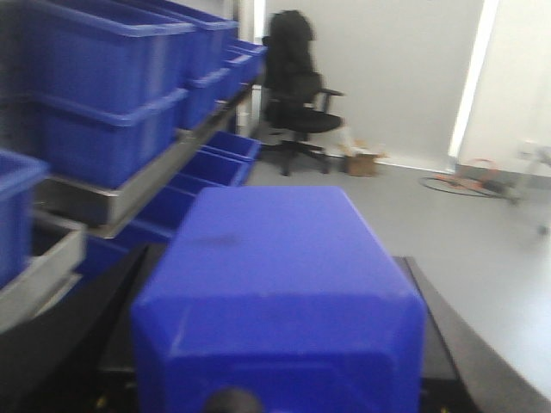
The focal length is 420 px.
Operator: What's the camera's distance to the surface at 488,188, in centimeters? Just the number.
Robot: 327.7
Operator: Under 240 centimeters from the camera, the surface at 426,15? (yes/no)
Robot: No
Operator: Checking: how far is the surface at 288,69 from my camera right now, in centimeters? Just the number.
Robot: 309.9
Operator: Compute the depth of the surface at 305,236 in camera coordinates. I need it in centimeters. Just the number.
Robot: 9.6
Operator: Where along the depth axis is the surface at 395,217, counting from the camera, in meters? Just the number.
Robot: 2.663
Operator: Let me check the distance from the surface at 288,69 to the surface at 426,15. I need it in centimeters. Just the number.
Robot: 104.3
